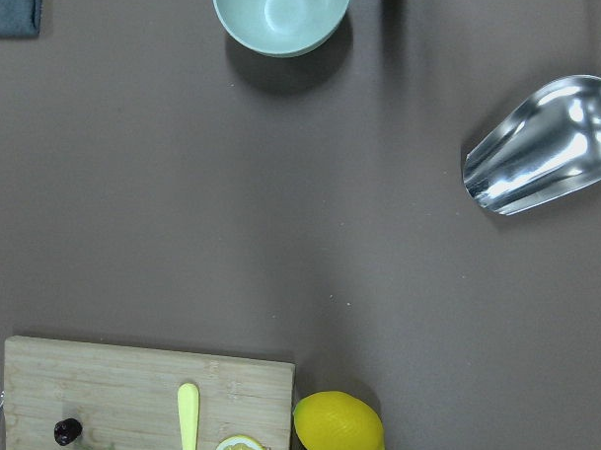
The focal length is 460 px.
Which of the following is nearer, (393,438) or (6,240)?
(393,438)

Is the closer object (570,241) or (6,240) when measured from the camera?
(570,241)

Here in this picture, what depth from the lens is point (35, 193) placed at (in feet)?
1.716

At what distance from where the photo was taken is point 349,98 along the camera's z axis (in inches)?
18.52

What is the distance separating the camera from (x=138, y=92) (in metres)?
0.504

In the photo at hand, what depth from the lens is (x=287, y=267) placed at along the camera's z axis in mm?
481

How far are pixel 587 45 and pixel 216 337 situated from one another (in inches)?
18.64

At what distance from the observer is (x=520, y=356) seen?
1.468 feet

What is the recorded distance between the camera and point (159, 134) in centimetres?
50.1

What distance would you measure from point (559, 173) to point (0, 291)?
0.612m

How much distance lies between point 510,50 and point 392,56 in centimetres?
11.4

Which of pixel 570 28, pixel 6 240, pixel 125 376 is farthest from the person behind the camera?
pixel 6 240

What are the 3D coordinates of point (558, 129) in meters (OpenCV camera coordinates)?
(0.238, -0.088, 0.421)

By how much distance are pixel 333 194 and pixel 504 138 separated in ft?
0.563

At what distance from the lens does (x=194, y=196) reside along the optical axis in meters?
0.495

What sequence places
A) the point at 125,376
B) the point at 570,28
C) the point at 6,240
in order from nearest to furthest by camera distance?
the point at 570,28 → the point at 125,376 → the point at 6,240

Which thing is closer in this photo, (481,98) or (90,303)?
(481,98)

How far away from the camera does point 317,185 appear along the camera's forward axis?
0.476 metres

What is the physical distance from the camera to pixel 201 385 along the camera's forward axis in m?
0.478

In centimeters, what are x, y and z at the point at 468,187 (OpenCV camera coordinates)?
(16.5, -3.7, 45.1)

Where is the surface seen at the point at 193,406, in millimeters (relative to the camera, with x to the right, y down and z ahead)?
(-110, 187, 472)

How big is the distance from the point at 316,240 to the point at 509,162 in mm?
201

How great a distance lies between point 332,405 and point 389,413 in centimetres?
7.3
